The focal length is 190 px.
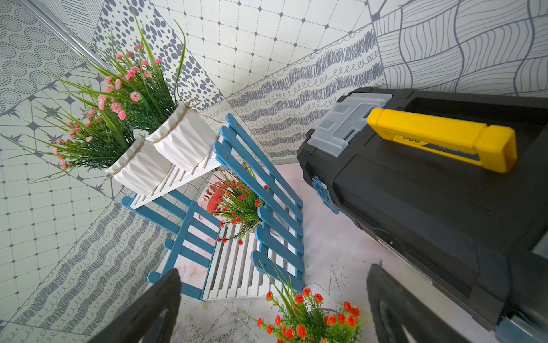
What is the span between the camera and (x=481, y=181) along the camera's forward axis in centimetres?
17.5

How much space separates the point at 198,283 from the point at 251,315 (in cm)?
22.6

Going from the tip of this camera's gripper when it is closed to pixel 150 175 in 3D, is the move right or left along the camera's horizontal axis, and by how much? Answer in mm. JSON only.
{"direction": "left", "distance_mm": 240}

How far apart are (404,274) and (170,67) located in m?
0.737

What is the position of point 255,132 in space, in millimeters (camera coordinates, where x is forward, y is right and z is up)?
(654, -56, 112)

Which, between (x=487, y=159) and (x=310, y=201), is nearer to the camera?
(x=487, y=159)

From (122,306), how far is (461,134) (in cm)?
100.3

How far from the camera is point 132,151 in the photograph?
0.358 metres

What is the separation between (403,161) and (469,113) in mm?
99

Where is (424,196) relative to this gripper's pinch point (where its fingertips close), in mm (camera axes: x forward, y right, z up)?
(100, 155, 23)

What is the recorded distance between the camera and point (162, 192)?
1.206ft

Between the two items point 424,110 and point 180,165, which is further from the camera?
point 180,165

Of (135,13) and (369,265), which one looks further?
(135,13)

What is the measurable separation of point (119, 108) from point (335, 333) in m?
0.335

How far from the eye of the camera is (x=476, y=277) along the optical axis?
0.158m

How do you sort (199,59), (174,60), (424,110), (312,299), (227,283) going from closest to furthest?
(312,299) < (424,110) < (227,283) < (199,59) < (174,60)

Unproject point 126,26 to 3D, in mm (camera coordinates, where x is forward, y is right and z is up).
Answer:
(526, -399, 362)

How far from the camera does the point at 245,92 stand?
53.9cm

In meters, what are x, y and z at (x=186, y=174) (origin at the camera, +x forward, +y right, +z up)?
(0.342, -0.152, -0.011)

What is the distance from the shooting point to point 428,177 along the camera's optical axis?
20.3 cm

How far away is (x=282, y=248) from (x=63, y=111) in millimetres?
783

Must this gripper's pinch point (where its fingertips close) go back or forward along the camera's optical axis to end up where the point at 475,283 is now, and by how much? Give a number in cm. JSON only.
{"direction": "forward", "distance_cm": 6.2}

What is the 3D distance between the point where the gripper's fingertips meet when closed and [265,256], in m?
0.242

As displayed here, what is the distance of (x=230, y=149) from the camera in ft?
1.072

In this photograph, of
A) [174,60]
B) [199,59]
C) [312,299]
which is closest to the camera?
[312,299]

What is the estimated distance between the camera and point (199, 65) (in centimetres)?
53.1

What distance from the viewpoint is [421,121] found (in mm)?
193
